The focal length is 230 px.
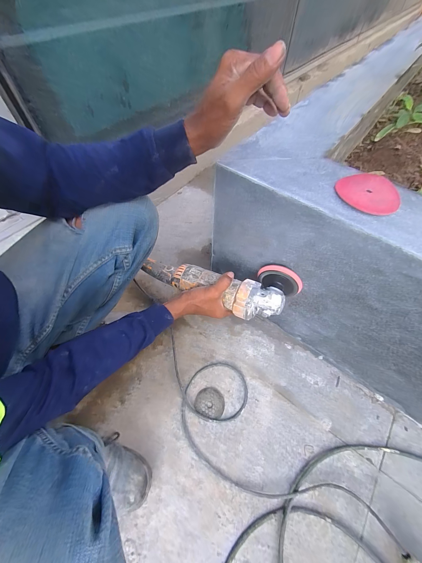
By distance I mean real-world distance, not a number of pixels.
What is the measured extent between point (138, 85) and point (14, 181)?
61.9 centimetres

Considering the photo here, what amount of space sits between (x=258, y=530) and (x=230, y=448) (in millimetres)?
137

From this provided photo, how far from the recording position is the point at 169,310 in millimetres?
436

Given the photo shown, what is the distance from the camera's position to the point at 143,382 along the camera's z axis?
577mm

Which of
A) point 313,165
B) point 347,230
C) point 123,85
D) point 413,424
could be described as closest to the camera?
point 347,230

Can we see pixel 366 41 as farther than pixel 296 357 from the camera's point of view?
Yes

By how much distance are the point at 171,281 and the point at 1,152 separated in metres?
0.332

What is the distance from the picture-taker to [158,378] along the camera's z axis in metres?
0.583

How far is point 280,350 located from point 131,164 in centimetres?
56.0

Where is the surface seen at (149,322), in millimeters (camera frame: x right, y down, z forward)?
(-112, 76, 414)

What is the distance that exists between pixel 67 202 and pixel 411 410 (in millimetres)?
809

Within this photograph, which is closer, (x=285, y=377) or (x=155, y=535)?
(x=155, y=535)

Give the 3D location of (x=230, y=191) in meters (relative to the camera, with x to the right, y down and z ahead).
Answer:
(0.038, -0.172, 0.430)

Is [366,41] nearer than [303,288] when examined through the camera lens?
No

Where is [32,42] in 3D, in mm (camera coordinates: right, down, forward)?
(-365, -487, 462)

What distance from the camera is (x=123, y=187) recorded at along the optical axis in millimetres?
323

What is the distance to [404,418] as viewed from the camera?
21.12 inches

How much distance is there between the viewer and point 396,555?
0.409m

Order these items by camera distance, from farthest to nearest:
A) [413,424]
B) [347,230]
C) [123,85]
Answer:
[123,85], [413,424], [347,230]

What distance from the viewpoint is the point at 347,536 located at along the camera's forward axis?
42.9cm

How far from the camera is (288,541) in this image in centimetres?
42.7

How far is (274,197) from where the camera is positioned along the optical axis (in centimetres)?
37.8

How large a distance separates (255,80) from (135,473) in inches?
25.59
